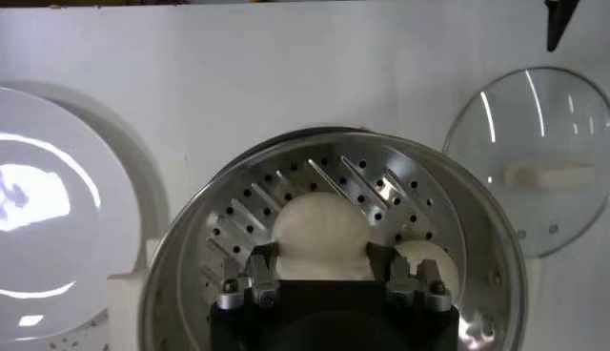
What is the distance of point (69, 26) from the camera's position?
365 millimetres

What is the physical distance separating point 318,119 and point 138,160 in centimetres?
23.7

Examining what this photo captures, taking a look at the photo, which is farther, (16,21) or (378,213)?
(16,21)

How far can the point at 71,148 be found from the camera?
1.240 ft

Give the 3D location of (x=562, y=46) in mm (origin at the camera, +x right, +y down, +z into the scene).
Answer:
(363, -190, 448)

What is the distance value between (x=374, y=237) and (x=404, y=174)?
0.067 m

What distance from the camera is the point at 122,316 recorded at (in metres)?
0.238

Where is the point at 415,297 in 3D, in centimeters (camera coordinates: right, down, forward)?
(5.1, 5.7, 15.2)

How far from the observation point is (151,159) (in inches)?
15.79

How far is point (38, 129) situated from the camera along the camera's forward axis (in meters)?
0.371

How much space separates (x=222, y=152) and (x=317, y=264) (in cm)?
23.3

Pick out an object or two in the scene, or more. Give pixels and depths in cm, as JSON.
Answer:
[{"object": "perforated tray", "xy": [238, 229], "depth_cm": 28.0}]

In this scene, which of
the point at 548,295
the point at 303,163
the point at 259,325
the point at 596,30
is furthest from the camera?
the point at 548,295

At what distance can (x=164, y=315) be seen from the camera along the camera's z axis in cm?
23.6

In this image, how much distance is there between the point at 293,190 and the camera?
11.07 inches

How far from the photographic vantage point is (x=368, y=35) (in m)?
0.413

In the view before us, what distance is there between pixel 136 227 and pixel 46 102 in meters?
0.175

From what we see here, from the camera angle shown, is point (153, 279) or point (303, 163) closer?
point (153, 279)
